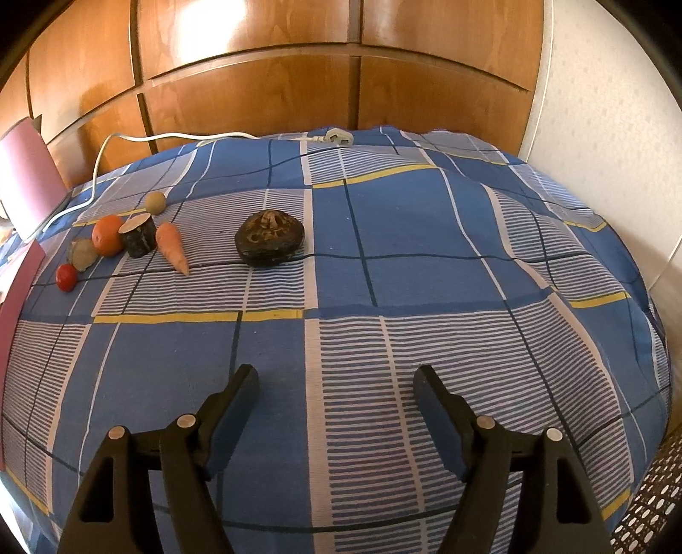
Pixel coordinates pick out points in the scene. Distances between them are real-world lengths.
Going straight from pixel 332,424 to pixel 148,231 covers 0.205 m.
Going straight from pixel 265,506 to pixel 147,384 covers 0.088 m.
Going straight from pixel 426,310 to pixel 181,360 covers 0.143 m.
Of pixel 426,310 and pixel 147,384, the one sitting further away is pixel 426,310.
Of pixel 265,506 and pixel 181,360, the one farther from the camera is pixel 181,360.
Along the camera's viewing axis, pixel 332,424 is 0.104 m out.
